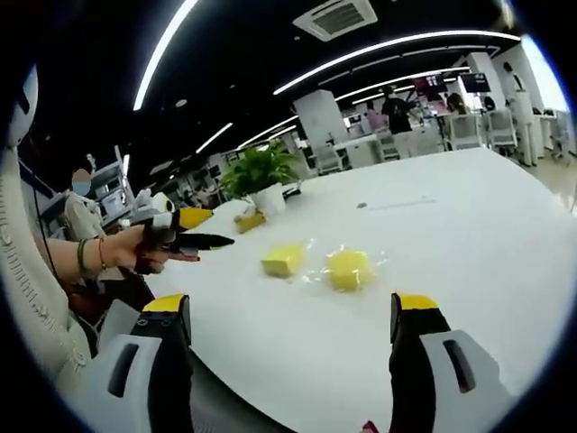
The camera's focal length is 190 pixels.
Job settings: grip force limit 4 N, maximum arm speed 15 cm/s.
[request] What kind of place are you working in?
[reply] An open-plan office
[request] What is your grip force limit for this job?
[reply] 4 N
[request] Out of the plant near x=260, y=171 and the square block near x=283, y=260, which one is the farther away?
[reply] the plant
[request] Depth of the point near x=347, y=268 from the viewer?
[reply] about 302 millimetres
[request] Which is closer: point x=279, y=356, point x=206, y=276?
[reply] point x=279, y=356
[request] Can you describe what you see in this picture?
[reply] I see a white table in an office with two yellow items in clear wrapping and a potted plant on it, a person's hand at the left, and my yellow-tipped gripper fingers in front.
